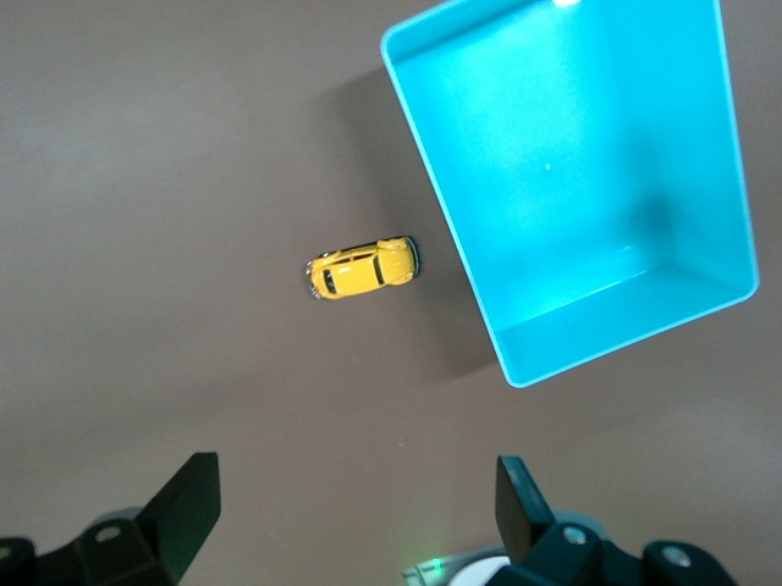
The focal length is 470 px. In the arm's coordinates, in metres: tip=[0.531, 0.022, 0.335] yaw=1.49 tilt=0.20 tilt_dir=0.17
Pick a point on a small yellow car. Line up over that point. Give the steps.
Small yellow car: pixel (368, 267)
Where the gripper would land: (363, 258)
Gap right in the image ≈ 0.005 m
Gap up in the image ≈ -0.010 m
Image right, in the arm's axes = (cos(yaw), sin(yaw)) = (cos(1.49), sin(1.49)) = (0.081, 0.997)
Image up, in the arm's axes = (-sin(yaw), cos(yaw)) = (-0.997, 0.081)
Move = gap right × image right + gap up × image up = 0.005 × (0.081, 0.997) + (-0.010) × (-0.997, 0.081) = (0.010, 0.004) m
New position = tip + move = (0.531, 0.022) + (0.010, 0.004) = (0.541, 0.026) m
Length of the move = √(0.010² + 0.004²) = 0.011 m
Lined up to begin with (within 0.02 m)? 0.011 < 0.02, so yes
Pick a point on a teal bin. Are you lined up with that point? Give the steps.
Teal bin: pixel (574, 122)
Where the gripper would land: (363, 258)
Gap right in the image ≈ 0.211 m
Gap up in the image ≈ 0.127 m
Image right, in the arm's axes = (cos(yaw), sin(yaw)) = (cos(1.49), sin(1.49)) = (0.081, 0.997)
Image up, in the arm's axes = (-sin(yaw), cos(yaw)) = (-0.997, 0.081)
Move = gap right × image right + gap up × image up = 0.211 × (0.081, 0.997) + 0.127 × (-0.997, 0.081) = (-0.110, 0.221) m
New position = tip + move = (0.531, 0.022) + (-0.110, 0.221) = (0.421, 0.243) m
Length of the move = √((-0.110)² + 0.221²) = 0.247 m
Lined up (within 0.02 m)? 0.247 ≥ 0.02, so no
